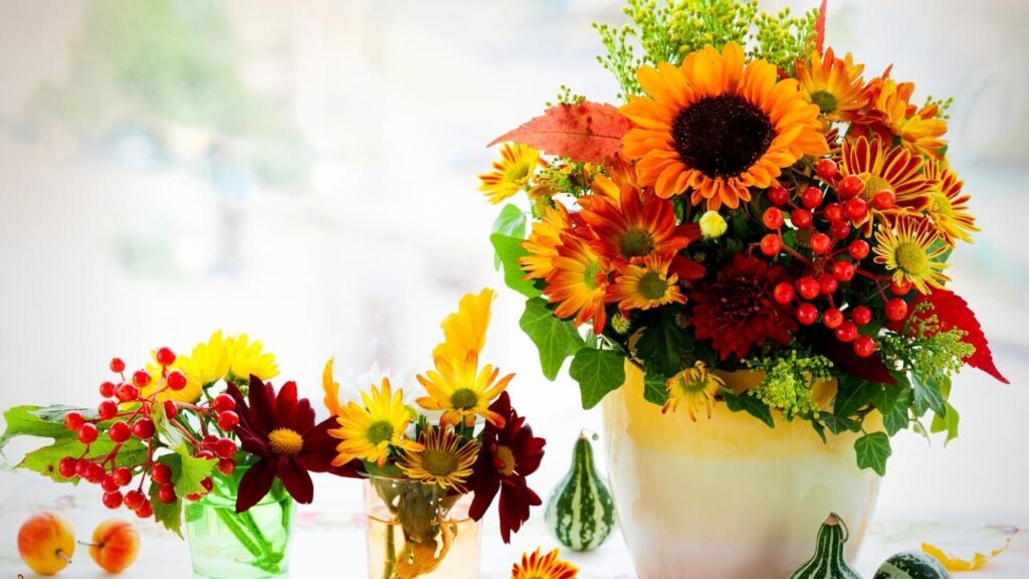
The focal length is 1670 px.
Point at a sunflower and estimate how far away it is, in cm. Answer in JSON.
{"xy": [717, 127], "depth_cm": 98.2}
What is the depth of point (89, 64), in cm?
156.8
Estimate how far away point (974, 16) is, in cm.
153.7
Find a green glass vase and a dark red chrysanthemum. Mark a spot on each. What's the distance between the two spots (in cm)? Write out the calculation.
Green glass vase: at (240, 533), depth ≈ 109.0 cm
Dark red chrysanthemum: at (506, 468), depth ≈ 106.3 cm
Difference in the image plane ≈ 18.0 cm
Depth difference = 109.0 − 106.3 = 2.7 cm
Straight-line distance = √(difference in the image plane² + depth difference²) = √(18.0² + 2.7²) = 18.2 cm
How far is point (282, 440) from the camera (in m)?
1.061
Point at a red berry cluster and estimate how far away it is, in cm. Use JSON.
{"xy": [829, 253], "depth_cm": 98.3}
